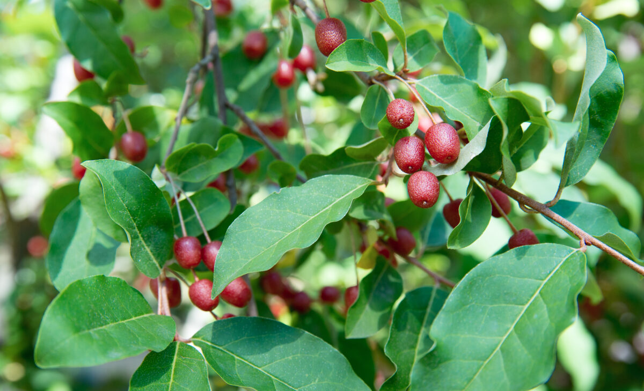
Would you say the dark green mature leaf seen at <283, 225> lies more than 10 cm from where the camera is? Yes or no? Yes
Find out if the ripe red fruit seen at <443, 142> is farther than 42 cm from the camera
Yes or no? No
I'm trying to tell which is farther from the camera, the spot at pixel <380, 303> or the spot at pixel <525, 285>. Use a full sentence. As for the spot at pixel <380, 303> and the spot at pixel <525, 285>, the farther away is the spot at pixel <380, 303>.
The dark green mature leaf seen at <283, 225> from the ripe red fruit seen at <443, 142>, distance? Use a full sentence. distance from the dark green mature leaf seen at <283, 225> to the ripe red fruit seen at <443, 142> is roughly 6.1 cm
